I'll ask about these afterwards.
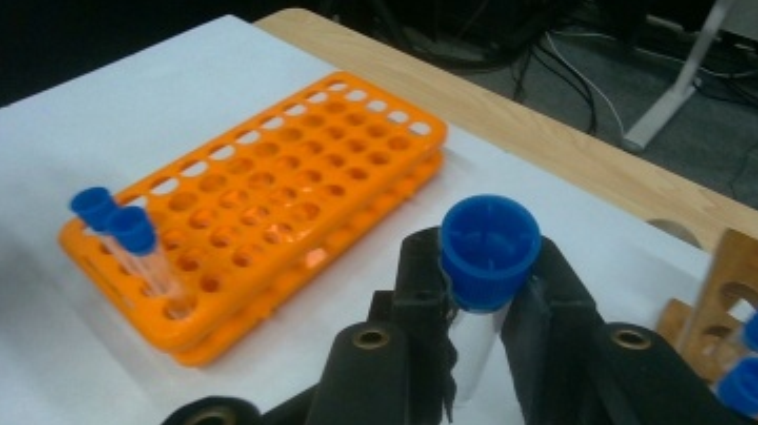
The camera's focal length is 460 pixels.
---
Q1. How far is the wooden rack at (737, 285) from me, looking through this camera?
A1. Relative to the camera, the wooden rack at (737, 285) sits at a depth of 216 mm.

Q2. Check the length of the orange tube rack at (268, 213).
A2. The estimated length of the orange tube rack at (268, 213) is 240 mm.

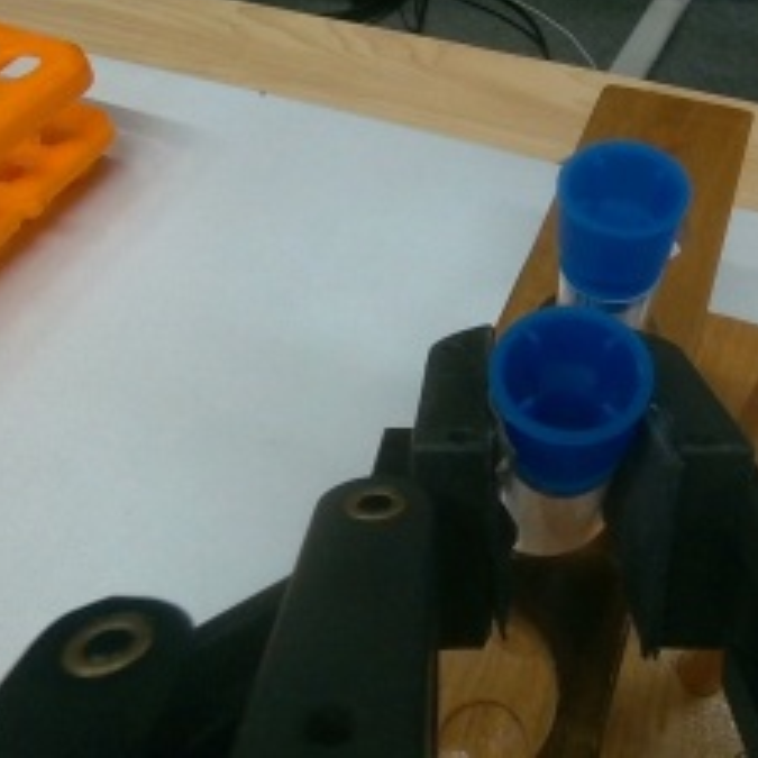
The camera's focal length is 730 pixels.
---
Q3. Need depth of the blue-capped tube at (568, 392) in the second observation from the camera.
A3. The depth of the blue-capped tube at (568, 392) in the second observation is 86 mm.

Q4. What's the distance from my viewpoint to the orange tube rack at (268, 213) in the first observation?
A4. Measured from the camera, the orange tube rack at (268, 213) in the first observation is 292 mm away.

